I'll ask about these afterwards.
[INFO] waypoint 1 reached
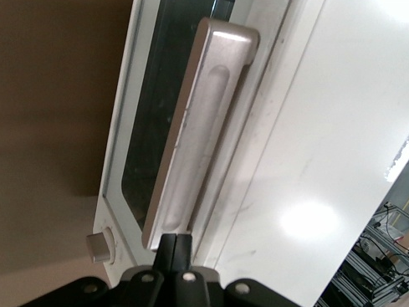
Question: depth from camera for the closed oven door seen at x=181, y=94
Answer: 15.0 centimetres

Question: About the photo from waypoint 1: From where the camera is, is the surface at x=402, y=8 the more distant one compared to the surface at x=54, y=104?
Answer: No

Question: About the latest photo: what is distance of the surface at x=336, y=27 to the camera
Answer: 14.2 centimetres

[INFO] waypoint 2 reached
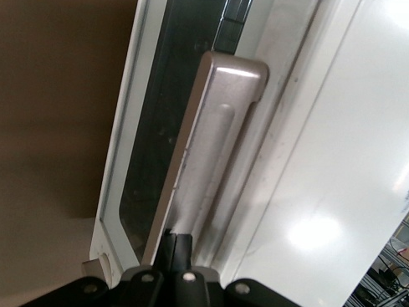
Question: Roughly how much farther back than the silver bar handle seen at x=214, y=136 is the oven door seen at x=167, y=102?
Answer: 8.2 centimetres

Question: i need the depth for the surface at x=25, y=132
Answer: 28.1 centimetres

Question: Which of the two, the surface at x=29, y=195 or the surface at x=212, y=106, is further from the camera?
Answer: The surface at x=29, y=195

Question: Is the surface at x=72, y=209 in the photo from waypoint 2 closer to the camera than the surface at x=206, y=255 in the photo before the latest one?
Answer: No

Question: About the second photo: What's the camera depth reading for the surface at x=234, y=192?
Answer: 14.9 centimetres

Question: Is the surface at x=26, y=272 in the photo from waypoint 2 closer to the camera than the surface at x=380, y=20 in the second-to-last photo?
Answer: No

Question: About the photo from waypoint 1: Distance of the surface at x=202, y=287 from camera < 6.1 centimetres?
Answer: No

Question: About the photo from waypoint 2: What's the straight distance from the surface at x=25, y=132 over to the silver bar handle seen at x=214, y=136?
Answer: 21.9 centimetres

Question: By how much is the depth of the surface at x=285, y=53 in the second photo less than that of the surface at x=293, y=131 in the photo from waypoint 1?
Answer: 4.3 centimetres

